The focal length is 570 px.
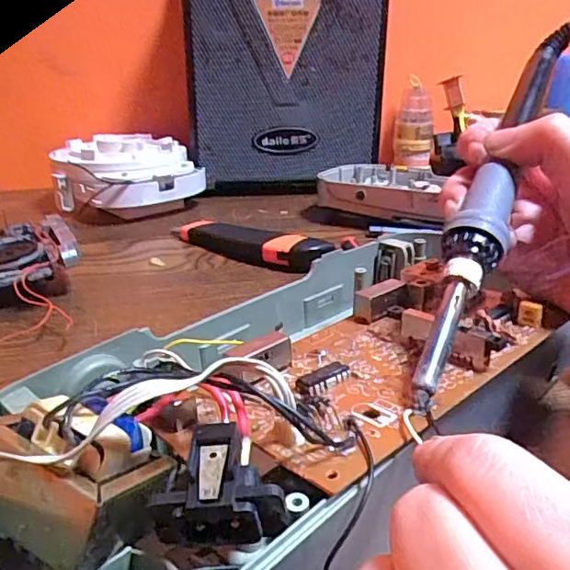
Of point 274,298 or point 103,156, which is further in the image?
point 103,156

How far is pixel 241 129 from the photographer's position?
0.614 metres

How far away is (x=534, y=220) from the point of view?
9.49 inches

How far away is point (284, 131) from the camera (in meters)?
0.612

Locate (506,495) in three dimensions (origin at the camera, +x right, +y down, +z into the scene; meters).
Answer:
(0.039, 0.037, 0.099)

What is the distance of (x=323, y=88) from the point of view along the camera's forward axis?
2.079 ft

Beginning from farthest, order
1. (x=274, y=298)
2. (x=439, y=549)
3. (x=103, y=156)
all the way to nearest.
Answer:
(x=103, y=156) > (x=274, y=298) > (x=439, y=549)

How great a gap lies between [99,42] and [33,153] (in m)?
0.159

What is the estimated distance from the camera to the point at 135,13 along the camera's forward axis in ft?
2.102

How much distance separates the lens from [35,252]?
0.383 metres

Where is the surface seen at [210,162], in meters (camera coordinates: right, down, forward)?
(-0.082, -0.134, 0.623)

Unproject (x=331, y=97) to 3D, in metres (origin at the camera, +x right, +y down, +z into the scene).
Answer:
(0.053, -0.213, 0.650)

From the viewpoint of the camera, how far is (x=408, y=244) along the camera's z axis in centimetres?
33.1

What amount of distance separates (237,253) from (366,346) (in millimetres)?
256

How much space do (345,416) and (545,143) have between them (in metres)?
0.124

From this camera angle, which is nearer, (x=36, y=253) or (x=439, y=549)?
(x=439, y=549)

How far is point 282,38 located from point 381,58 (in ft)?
0.391

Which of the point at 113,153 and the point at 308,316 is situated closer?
the point at 308,316

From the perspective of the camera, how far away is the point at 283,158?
633 millimetres

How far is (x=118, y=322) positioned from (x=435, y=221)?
0.287 meters

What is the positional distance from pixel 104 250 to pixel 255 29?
0.286 m

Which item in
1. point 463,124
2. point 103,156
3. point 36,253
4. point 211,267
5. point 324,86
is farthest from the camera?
point 463,124

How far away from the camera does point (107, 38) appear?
0.668 metres
